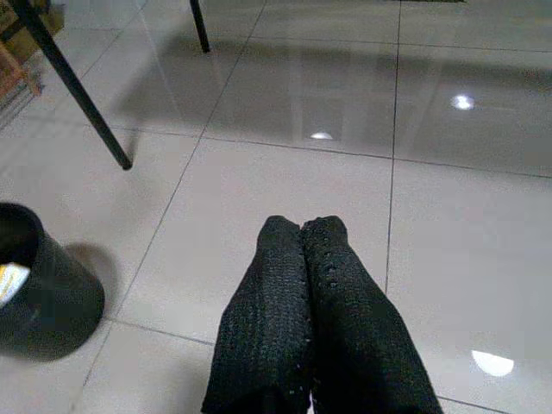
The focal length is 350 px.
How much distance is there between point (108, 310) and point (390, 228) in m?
0.65

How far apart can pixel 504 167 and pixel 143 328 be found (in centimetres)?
93.1

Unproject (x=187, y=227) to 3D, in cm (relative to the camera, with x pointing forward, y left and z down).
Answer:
(83.6, 21.1, 5.7)

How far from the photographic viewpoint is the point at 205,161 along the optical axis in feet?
3.09

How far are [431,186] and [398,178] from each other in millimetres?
82

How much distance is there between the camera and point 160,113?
106.0 cm

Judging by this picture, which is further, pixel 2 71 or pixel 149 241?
pixel 2 71

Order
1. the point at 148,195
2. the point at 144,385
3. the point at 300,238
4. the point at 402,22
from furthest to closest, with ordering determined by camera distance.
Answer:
the point at 402,22 → the point at 148,195 → the point at 144,385 → the point at 300,238

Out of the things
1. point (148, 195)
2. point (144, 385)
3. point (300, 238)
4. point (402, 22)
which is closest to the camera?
point (300, 238)

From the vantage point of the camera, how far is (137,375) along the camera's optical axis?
0.67 m

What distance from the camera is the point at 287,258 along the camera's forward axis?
71mm

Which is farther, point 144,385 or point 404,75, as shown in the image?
point 404,75

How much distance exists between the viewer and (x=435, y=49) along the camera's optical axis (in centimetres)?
113.3

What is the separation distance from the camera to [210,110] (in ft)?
3.45

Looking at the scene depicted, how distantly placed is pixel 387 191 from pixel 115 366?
0.71 m

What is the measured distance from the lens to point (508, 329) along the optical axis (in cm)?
65.9

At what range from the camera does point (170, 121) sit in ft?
3.40

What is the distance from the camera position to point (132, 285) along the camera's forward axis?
30.22 inches

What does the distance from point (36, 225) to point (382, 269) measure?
662mm

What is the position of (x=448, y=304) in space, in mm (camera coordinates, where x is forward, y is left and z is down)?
(693, -347, 202)

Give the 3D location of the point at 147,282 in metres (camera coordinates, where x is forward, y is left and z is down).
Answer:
(0.769, 0.283, 0.175)

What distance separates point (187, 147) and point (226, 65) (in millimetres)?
374
